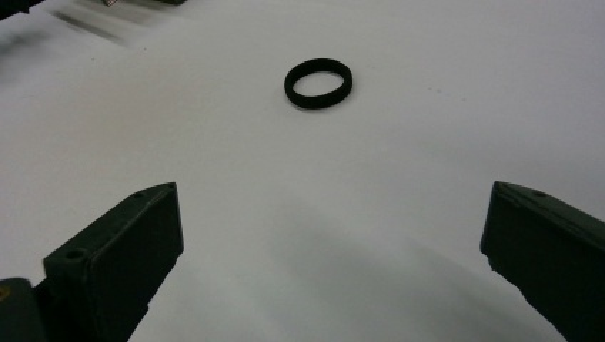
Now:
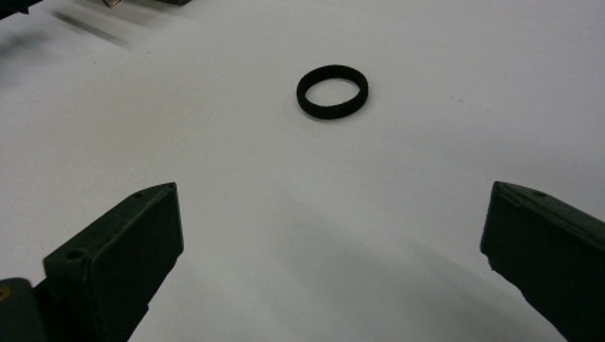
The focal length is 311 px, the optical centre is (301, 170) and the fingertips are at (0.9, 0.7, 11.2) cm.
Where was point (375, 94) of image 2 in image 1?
[359, 85]
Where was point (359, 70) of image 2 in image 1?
[344, 63]
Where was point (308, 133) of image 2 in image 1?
[296, 123]
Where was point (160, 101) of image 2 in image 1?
[155, 95]
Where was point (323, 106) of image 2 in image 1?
[308, 96]
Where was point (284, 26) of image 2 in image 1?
[274, 23]
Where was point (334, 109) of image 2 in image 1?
[319, 99]
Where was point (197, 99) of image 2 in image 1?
[190, 92]
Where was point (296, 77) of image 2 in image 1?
[284, 70]
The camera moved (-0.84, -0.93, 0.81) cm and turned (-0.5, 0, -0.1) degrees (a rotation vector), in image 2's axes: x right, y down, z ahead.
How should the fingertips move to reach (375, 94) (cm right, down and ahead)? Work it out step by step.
In image 1: (359, 85)
Lens distortion: small
Without the rotation = (359, 85) rotated by (0.5, 0, 0.1) degrees = (359, 82)
Shift in x = 359 − 375 = -16 px
Pixels from centre = 359 − 301 = 58 px
Depth = (focal length × move right − pixels from centre × move ahead) ÷ shift = (311 × (-0.84) − 58 × 0.81) ÷ (-16) = (-261.24 − 46.98) ÷ (-16) = -308.22 ÷ (-16) = 19.3 cm
Right of the camera = (x − centre x) × depth ÷ focal length = (375 − 301) × 19.3 ÷ 311 = 4.6 cm
Down from the camera = (y − centre y) × depth ÷ focal length = (94 − 170) × 19.3 ÷ 311 = -4.7 cm
From the fingertips = (right, down, depth) − fingertips = (4.6, -4.7, 19.3) − (0.9, 0.7, 11.2) = (3.7, -5.4, 8.1) cm
Between the fingers? no
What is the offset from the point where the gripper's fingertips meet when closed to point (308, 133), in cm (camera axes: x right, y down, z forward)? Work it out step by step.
In image 1: (296, 123)
Lens distortion: small
Without the rotation = (296, 123) rotated by (0.5, 0, 0.1) degrees = (296, 120)
Shift in y = 120 − 133 = -13 px
Pixels from centre = 120 − 170 = -50 px
Depth = (focal length × move down − pixels from centre × move ahead) ÷ shift = (311 × (-0.93) − (-50) × 0.81) ÷ (-13) = (-289.23 − (-40.5)) ÷ (-13) = -248.73 ÷ (-13) = 19.1 cm
Right of the camera = (x − centre x) × depth ÷ focal length = (308 − 301) × 19.1 ÷ 311 = 0.4 cm
Down from the camera = (y − centre y) × depth ÷ focal length = (133 − 170) × 19.1 ÷ 311 = -2.3 cm
From the fingertips = (right, down, depth) − fingertips = (0.4, -2.3, 19.1) − (0.9, 0.7, 11.2) = (-0.5, -3.0, 7.9) cm
Between the fingers? no
